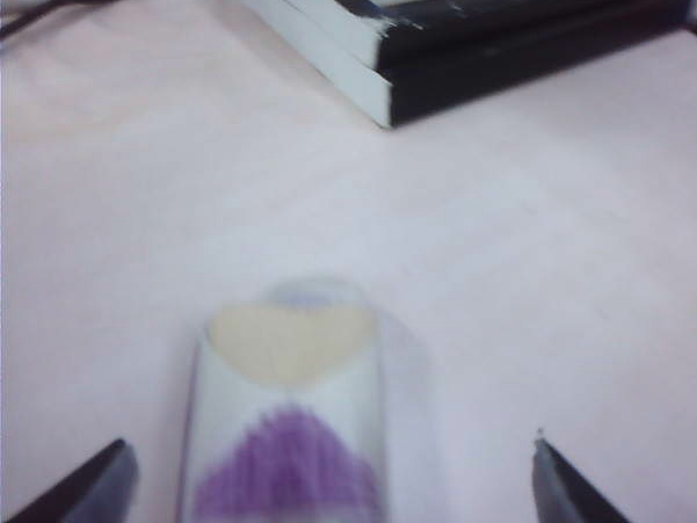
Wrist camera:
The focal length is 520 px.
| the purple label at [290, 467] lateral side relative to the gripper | left |
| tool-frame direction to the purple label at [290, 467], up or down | down |
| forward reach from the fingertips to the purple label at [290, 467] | 2.0 cm |
